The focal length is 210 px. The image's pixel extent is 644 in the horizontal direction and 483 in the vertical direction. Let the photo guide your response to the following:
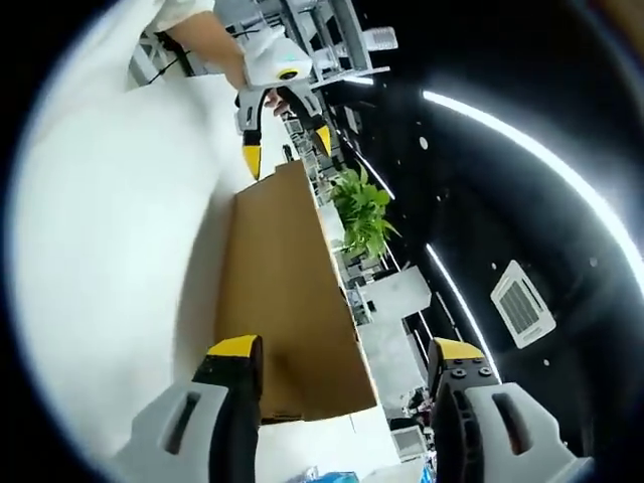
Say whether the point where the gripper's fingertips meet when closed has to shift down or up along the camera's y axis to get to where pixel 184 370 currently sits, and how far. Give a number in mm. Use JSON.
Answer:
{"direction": "down", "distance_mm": 27}

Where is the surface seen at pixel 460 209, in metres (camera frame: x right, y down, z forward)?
(1.794, -0.525, 2.758)

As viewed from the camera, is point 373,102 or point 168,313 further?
point 373,102

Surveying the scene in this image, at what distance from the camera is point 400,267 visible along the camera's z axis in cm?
531.6

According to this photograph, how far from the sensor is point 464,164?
7.473ft

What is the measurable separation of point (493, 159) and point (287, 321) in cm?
256.0

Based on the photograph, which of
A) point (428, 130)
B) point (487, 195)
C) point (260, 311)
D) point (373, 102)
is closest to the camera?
point (260, 311)

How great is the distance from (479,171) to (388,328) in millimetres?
2173

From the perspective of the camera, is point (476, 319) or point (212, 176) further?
point (476, 319)

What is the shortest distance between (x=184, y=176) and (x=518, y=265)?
259.0 cm

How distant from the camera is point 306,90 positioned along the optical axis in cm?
23.5

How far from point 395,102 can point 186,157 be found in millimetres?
3995

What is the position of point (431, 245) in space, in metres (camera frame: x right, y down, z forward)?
(1.887, -0.003, 4.088)

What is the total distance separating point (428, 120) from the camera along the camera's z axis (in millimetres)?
2567

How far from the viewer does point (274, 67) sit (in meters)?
0.17

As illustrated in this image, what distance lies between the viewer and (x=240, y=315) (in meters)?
0.15

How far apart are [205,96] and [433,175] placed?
350.8cm

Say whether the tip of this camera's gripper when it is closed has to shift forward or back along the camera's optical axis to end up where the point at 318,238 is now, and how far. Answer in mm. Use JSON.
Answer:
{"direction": "forward", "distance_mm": 44}

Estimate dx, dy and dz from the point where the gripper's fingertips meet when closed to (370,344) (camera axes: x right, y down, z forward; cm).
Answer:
(16.1, 49.0, 93.8)

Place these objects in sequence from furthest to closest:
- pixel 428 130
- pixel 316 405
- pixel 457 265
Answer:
pixel 457 265, pixel 428 130, pixel 316 405

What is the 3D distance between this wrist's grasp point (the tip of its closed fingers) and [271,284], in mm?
76

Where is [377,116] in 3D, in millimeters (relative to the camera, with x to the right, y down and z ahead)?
(848, -2847, 4009)

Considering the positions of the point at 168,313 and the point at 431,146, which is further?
the point at 431,146

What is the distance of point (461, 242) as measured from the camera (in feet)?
9.81

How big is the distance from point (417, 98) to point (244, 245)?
347.2 centimetres

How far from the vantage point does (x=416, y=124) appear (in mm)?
2912

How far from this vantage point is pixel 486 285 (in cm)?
253.8
